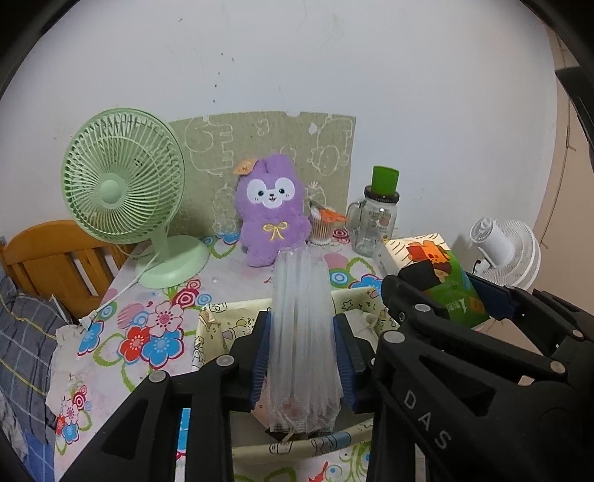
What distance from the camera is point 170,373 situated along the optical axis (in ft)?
0.804

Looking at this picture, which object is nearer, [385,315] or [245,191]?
[385,315]

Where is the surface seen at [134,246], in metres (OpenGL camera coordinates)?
(-0.434, 0.033, -0.487)

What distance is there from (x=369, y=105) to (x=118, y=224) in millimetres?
539

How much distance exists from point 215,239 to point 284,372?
47.5cm

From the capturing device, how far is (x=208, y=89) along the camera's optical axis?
0.343 meters

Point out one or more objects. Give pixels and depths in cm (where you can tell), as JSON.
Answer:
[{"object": "fabric storage box", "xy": [208, 333], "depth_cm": 21.2}, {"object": "clear air-cushion wrap", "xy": [303, 344]}]

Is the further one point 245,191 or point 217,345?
point 245,191

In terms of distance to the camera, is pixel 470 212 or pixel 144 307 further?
pixel 470 212

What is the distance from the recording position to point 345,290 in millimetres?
251

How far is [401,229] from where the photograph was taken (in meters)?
0.622

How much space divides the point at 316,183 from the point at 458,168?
0.451 meters

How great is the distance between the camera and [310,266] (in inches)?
5.57

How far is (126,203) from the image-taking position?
24.2cm

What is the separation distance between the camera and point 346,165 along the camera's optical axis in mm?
493

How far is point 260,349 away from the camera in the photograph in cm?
8.1

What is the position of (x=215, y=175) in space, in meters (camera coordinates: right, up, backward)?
(-0.186, 0.187, -0.459)

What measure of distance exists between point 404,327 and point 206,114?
499 millimetres
